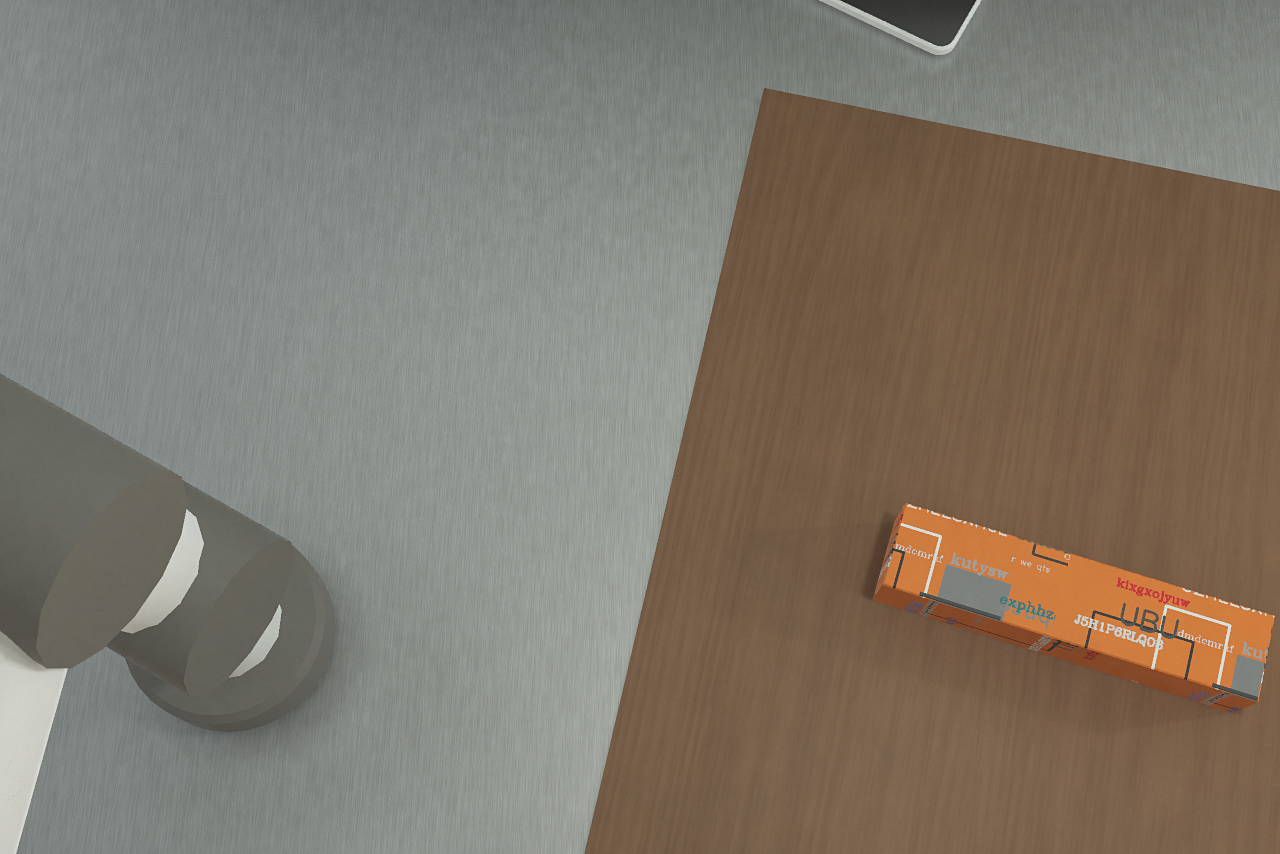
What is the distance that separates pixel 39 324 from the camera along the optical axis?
88.9 centimetres

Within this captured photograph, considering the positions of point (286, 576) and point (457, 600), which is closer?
point (286, 576)

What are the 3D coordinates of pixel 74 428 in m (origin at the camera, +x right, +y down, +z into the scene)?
(-0.200, 0.001, 0.544)

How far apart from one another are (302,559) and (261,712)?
82mm

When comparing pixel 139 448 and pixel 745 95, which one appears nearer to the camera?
pixel 139 448

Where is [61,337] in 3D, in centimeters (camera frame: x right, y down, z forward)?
(-33.4, -5.2, 88.6)

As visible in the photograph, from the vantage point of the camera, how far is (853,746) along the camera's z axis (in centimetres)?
80.7

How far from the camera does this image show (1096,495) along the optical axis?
853 mm

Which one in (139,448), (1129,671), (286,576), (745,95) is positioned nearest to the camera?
(286,576)

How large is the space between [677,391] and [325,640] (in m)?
0.239

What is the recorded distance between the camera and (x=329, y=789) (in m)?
0.802

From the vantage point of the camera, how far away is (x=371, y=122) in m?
0.933

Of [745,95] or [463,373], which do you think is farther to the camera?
[745,95]

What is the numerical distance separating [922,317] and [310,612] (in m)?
0.382

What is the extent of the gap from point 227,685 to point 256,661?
2.0cm

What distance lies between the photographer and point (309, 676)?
0.797 metres

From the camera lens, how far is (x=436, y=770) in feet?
2.640

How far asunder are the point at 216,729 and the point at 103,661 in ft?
0.254

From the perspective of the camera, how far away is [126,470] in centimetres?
53.3

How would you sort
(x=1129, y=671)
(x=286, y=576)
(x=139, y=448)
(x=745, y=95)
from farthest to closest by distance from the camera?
(x=745, y=95)
(x=139, y=448)
(x=1129, y=671)
(x=286, y=576)

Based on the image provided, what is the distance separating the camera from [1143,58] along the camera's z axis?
37.29 inches

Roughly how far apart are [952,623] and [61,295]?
21.35 inches

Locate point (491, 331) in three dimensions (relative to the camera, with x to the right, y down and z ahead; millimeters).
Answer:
(-86, -55, 887)
